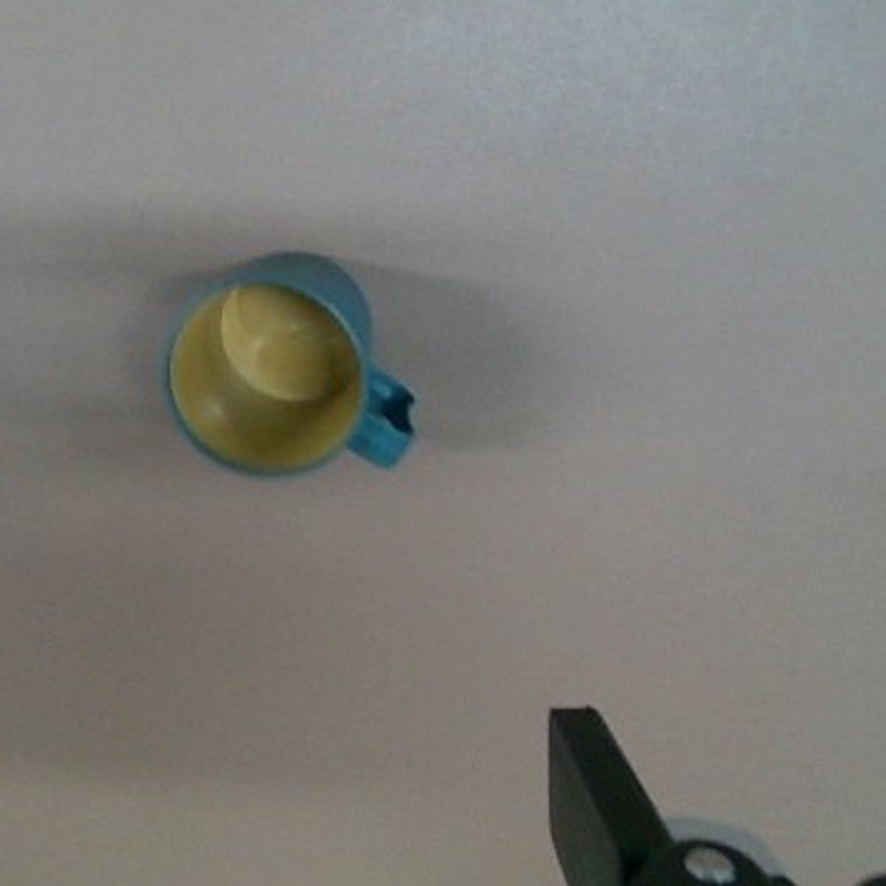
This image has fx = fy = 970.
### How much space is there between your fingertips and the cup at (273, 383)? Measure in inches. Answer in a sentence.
The cup at (273, 383) is 12.7 inches away.

